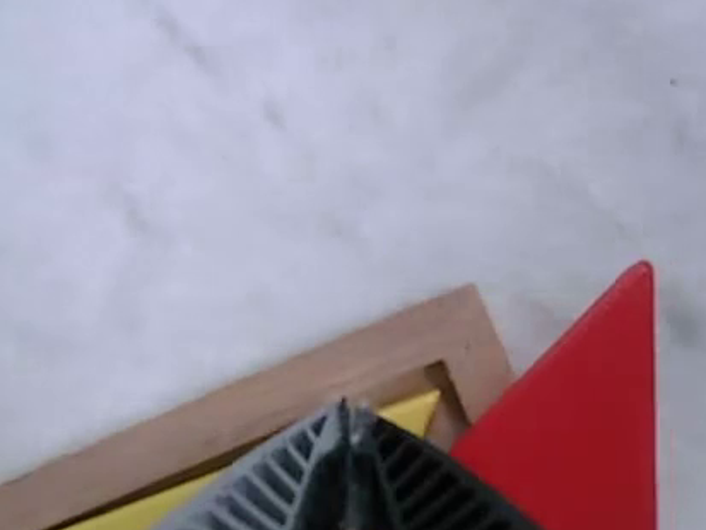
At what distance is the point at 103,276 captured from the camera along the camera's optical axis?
13.2cm

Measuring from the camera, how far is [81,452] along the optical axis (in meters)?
0.132

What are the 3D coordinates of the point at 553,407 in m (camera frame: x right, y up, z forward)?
(0.031, -0.022, 0.121)

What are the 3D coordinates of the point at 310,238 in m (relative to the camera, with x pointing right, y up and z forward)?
(-0.007, 0.004, 0.129)

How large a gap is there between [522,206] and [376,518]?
0.055m

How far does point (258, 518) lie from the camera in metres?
0.102

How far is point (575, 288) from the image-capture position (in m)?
0.128

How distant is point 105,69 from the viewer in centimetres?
13.1

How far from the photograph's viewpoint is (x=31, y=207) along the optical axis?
0.435 feet

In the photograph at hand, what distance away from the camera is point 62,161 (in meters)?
0.132

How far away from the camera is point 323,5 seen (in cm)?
12.7

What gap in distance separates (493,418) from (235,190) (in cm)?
5.6

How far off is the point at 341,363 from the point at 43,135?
0.062 meters

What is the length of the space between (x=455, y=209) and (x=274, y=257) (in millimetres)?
31

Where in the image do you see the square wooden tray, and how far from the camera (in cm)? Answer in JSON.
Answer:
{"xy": [424, 347], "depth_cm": 12.7}
